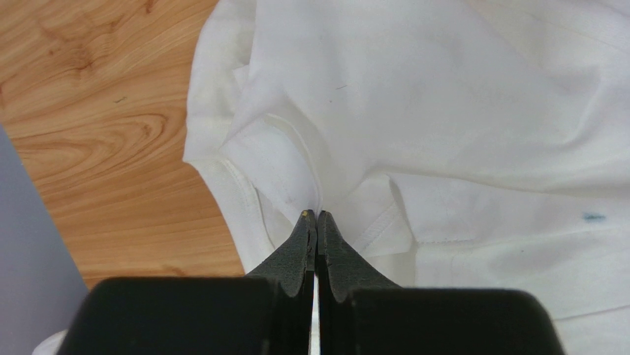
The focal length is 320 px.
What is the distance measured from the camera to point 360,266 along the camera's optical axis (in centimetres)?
8.4

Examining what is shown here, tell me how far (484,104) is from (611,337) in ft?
0.496

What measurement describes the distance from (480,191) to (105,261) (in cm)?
30.0

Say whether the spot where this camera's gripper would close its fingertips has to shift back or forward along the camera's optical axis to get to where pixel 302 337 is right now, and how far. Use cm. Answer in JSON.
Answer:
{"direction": "back", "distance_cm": 9.5}

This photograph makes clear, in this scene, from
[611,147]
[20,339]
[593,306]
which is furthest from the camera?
[20,339]

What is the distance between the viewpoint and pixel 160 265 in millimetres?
259

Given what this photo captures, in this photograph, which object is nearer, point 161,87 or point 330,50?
point 330,50

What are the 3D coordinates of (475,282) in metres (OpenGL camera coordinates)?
(0.090, -0.059, -0.183)

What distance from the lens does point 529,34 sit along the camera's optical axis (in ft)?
0.459

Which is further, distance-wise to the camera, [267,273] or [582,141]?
[582,141]

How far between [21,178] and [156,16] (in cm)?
22.1

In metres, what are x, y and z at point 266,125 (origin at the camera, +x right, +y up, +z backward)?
(-0.029, 0.030, -0.174)

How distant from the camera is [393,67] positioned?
0.520ft

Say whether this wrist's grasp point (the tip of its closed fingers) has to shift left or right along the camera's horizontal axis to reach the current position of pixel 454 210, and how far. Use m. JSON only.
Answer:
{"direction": "right", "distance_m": 0.072}

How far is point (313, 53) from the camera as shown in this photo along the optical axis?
0.164 meters

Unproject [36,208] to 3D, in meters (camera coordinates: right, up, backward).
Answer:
(-0.264, -0.026, -0.295)

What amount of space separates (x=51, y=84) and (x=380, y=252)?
0.852ft

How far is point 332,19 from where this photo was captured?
0.156m

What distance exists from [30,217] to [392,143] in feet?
1.124

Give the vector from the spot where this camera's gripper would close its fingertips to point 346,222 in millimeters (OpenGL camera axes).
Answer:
(17, -5, -38)

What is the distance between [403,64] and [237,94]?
9.3 cm

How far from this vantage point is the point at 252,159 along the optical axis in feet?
0.614

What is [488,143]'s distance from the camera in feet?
0.513

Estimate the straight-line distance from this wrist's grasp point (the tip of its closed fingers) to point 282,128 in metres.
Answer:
0.056

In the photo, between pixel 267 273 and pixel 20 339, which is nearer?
pixel 267 273

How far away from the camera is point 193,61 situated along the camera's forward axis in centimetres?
17.8

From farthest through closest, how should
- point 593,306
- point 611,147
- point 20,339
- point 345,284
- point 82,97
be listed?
point 20,339 → point 82,97 → point 593,306 → point 611,147 → point 345,284
